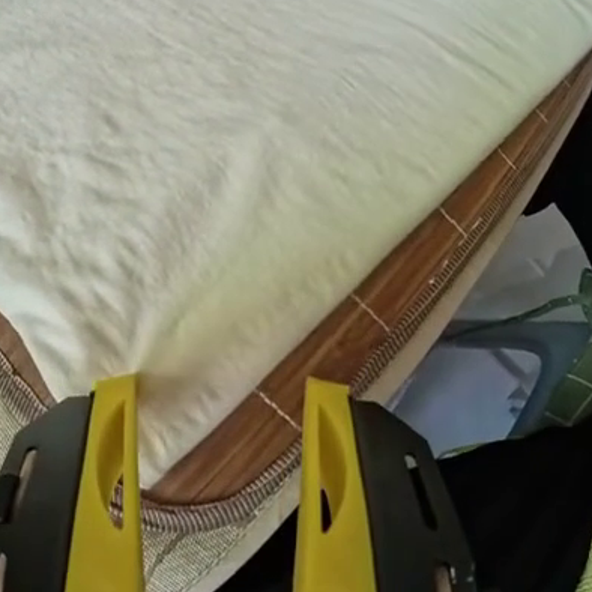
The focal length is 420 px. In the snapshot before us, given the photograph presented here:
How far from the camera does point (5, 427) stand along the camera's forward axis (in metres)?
0.226

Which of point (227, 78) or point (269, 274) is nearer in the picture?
point (269, 274)

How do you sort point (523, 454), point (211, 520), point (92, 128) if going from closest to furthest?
point (211, 520) < point (92, 128) < point (523, 454)

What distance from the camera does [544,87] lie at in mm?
339

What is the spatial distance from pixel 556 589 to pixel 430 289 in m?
0.234

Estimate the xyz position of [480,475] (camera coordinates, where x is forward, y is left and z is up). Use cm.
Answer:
(33.3, -16.5, -14.5)

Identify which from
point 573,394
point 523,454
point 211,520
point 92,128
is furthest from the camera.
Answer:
point 573,394

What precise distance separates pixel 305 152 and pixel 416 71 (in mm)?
127

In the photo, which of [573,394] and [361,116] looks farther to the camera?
[573,394]

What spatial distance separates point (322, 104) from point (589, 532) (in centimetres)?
36.3

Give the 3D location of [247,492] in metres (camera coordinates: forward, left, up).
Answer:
(0.239, 0.028, -0.118)

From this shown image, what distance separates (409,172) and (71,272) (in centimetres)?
23.1

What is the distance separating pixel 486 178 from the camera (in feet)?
1.046

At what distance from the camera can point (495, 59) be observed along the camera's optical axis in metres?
0.328

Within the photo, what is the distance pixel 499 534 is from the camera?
271mm

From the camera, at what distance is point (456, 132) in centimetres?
30.3

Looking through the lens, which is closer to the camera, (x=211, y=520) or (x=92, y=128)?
(x=211, y=520)

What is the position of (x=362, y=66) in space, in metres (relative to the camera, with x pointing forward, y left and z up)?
(0.313, -0.056, 0.178)

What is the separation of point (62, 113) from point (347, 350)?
0.903 ft

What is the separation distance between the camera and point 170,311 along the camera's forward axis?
24.2 cm

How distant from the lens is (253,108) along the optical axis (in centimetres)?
29.2

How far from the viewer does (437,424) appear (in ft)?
3.503

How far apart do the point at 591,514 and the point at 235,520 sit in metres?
0.270
